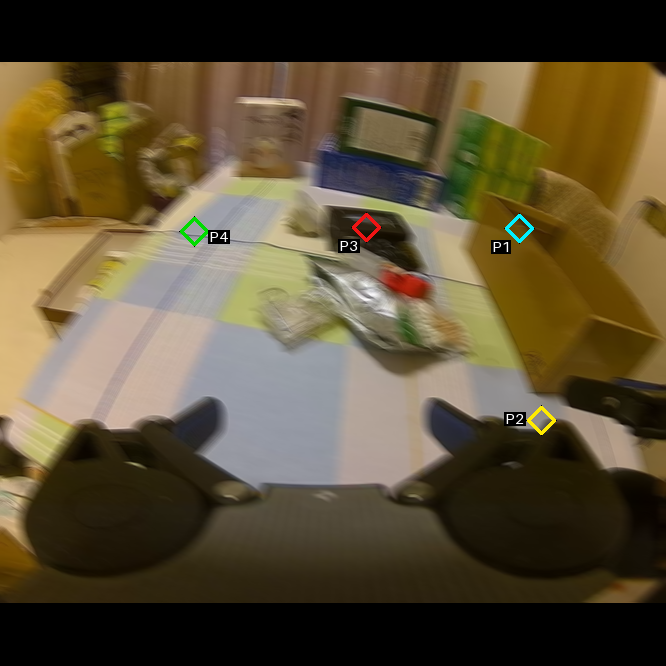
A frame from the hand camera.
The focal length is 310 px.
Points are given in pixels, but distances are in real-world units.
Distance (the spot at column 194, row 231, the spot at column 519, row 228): 19.6 inches
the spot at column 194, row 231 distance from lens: 18.1 inches
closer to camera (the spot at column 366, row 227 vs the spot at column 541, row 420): the spot at column 541, row 420
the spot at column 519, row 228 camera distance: 14.2 inches
